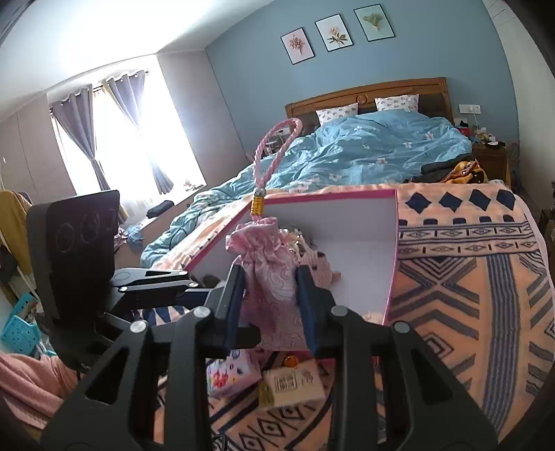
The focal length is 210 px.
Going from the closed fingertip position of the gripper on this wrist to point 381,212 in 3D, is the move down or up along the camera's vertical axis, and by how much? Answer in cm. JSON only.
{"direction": "up", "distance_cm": 4.5}

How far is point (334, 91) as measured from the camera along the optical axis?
184.4 cm

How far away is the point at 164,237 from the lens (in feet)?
3.636

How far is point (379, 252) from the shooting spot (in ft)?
1.074

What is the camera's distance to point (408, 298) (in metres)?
0.234

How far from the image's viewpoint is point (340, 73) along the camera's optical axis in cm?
169.9

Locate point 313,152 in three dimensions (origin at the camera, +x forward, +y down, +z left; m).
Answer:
(1.523, -0.486, -0.333)

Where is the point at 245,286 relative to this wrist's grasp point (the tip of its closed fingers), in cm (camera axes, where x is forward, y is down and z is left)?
(-1.7, 0.1, 1.4)

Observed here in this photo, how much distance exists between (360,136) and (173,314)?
55.06 inches

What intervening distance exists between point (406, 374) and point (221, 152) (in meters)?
2.946

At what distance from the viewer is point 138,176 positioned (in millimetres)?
2188

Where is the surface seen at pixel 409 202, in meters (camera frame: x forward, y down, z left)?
(0.400, -0.034, -0.314)

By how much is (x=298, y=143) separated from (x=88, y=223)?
1.805 m

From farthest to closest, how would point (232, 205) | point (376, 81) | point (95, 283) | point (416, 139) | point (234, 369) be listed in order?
point (376, 81) → point (416, 139) → point (232, 205) → point (234, 369) → point (95, 283)

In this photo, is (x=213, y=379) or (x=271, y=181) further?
(x=271, y=181)

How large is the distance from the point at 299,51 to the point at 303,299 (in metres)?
2.491

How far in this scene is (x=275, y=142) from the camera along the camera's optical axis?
2.552 metres

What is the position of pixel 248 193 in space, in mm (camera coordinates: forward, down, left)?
(1274, -149, 124)

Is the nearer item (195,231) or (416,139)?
(195,231)

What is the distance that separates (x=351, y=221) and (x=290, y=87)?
2.288 metres

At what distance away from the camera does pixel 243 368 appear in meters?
0.199

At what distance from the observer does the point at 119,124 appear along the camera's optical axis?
6.225ft

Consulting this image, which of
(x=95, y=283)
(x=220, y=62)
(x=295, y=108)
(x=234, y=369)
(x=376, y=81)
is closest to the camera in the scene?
(x=95, y=283)

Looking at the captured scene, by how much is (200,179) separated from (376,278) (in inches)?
102.81

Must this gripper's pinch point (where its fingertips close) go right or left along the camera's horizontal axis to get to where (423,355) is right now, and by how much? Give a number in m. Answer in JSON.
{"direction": "right", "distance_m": 0.051}

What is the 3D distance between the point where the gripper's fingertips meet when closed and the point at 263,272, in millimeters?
20

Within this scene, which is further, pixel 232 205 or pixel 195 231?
pixel 232 205
